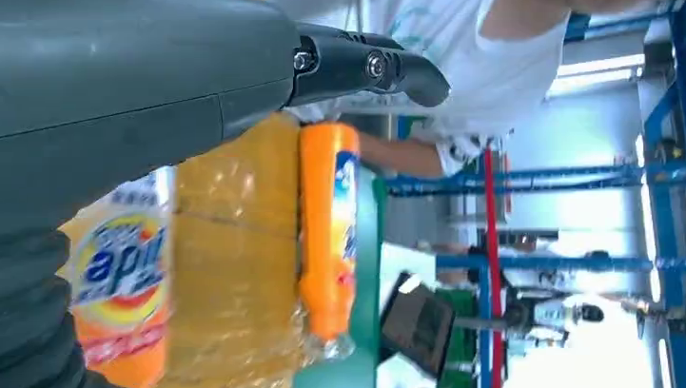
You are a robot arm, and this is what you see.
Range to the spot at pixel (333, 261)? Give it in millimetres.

495 mm

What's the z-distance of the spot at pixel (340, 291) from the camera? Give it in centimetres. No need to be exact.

50 cm

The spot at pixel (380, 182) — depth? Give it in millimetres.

819 mm

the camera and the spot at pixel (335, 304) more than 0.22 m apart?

yes

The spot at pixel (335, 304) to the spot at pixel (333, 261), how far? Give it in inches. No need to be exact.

2 in

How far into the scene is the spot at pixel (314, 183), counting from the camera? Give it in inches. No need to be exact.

20 in

